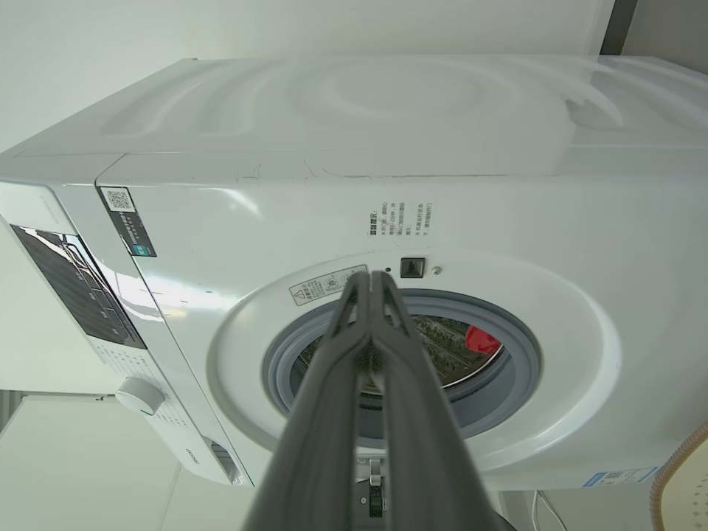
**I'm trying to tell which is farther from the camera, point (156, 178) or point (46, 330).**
point (46, 330)

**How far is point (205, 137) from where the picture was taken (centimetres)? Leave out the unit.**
32.1

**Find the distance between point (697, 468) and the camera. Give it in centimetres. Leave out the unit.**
41.4

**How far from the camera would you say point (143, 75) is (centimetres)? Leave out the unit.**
75.6

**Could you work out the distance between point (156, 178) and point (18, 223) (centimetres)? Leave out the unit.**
14.0

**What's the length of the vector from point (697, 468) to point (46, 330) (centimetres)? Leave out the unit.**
173.0

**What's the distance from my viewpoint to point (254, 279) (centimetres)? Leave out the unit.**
32.3

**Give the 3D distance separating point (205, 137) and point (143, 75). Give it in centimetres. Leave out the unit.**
60.5

